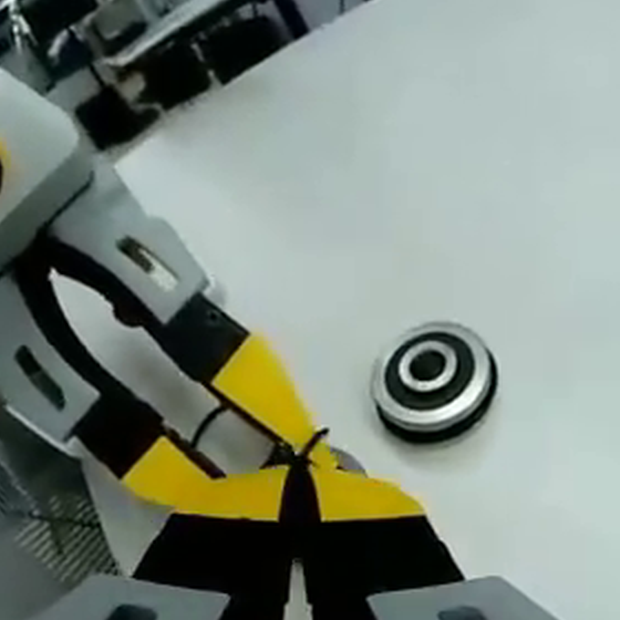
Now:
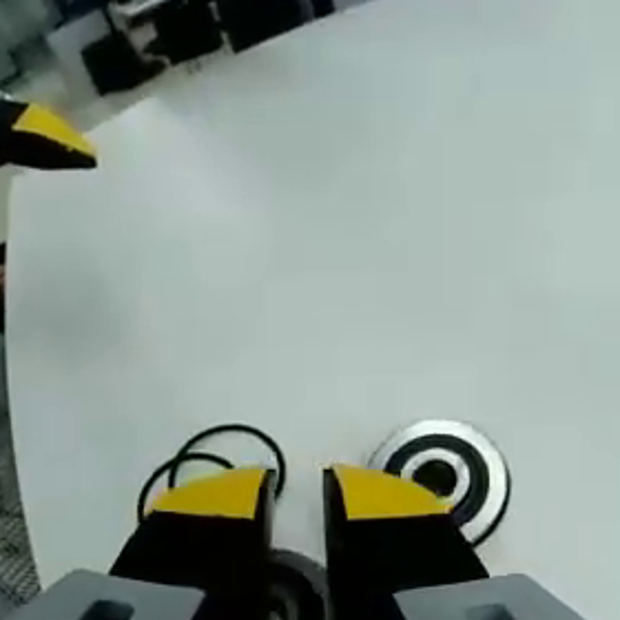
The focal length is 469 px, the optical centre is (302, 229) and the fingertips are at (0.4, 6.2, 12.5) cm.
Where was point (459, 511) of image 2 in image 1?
[447, 391]
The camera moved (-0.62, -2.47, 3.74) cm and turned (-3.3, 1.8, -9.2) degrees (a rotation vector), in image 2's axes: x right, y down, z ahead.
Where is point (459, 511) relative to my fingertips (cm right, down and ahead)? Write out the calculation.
Same point in image 1: (447, 391)
Lens distortion: too large to triangulate
Depth by eye ≈ 10.2 cm
Right of the camera ≈ 4.1 cm
Down from the camera ≈ 7.4 cm
From the fingertips = (right, down, depth) - fingertips = (4.1, 7.4, 10.2) - (0.4, 6.2, 12.5) = (3.7, 1.2, -2.3) cm
Is that point where the fingertips would close? maybe
